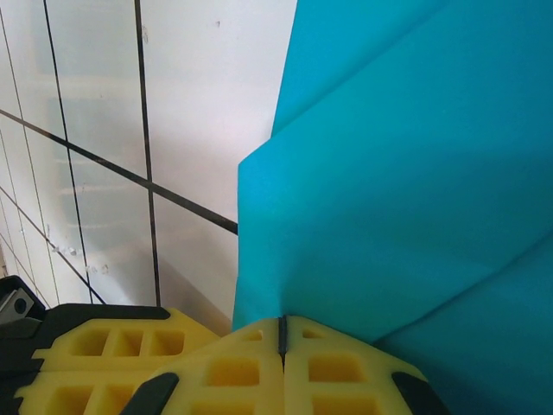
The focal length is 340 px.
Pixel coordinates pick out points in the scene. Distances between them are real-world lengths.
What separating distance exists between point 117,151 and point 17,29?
0.145 m

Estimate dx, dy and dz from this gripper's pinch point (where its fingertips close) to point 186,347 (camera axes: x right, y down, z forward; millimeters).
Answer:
(-31, 10, 17)

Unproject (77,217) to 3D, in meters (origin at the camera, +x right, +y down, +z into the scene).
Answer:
(-0.130, 0.004, 0.221)

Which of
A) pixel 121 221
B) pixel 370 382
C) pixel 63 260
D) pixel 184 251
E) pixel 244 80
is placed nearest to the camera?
pixel 370 382

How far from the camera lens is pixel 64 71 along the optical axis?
17.9 cm

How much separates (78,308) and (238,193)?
0.242ft

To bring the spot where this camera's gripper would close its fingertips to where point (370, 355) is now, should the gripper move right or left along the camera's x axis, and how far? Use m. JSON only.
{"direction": "right", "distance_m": 0.017}

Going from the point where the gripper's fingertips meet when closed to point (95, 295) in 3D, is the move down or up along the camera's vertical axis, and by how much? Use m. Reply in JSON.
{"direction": "down", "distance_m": 0.023}

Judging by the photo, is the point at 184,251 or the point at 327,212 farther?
the point at 184,251

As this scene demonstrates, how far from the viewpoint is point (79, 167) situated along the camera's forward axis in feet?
0.644

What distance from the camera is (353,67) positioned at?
67 millimetres

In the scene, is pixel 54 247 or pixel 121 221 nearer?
pixel 121 221

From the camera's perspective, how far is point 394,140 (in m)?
0.064

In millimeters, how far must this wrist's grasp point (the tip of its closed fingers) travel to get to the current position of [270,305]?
10

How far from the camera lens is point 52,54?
0.186 m

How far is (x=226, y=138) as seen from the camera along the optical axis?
101mm

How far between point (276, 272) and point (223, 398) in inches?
1.58

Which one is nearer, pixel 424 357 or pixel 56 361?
pixel 424 357

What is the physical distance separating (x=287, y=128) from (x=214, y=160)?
35 millimetres

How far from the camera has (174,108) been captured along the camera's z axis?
4.54 inches

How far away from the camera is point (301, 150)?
0.259 ft

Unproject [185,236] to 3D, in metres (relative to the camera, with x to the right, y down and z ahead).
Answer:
(-0.035, 0.010, 0.130)

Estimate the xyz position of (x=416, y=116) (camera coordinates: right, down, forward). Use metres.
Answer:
(0.025, -0.017, 0.060)

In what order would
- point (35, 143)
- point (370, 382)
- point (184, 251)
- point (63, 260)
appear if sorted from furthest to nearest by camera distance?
point (63, 260)
point (35, 143)
point (184, 251)
point (370, 382)

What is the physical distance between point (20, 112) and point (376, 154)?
303 mm

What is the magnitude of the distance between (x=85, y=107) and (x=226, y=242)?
4.61 inches

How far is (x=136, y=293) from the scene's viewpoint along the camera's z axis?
0.586ft
